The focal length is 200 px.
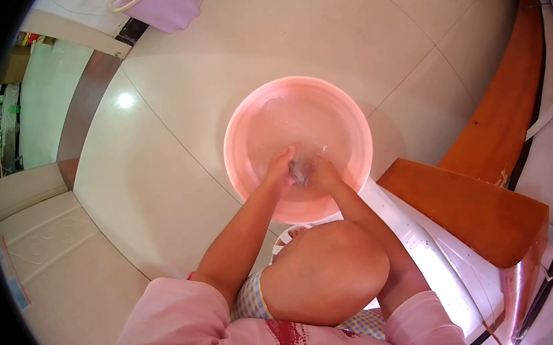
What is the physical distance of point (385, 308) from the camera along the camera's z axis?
0.219 m

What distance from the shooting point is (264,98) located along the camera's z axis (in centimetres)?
45.0

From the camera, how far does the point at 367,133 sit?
403 mm

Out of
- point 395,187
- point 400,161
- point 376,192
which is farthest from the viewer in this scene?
point 376,192

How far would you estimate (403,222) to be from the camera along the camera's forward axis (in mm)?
542

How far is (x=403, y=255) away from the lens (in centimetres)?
25.1

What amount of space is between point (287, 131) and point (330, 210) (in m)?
0.216

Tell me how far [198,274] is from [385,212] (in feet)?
1.686

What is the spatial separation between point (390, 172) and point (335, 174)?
19.9 centimetres

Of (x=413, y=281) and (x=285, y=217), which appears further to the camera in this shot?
(x=285, y=217)

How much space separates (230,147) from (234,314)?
13.45 inches

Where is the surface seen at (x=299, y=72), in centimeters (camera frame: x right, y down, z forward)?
(5.9, -27.5, 51.4)

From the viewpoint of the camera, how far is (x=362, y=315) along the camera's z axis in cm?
42.9

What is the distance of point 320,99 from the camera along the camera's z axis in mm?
433

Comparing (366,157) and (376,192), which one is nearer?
(366,157)

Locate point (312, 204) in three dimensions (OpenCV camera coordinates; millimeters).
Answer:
(89, 78, 496)

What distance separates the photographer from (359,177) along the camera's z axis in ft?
1.413

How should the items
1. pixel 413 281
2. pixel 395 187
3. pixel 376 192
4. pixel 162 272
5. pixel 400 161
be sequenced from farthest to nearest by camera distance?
1. pixel 162 272
2. pixel 376 192
3. pixel 400 161
4. pixel 395 187
5. pixel 413 281

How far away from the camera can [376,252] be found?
0.674 feet

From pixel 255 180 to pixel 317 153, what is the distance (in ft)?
0.547

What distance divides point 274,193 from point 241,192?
97 millimetres

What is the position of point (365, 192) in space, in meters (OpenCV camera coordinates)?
(0.245, 0.057, 0.525)

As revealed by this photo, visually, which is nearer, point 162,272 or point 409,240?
point 409,240
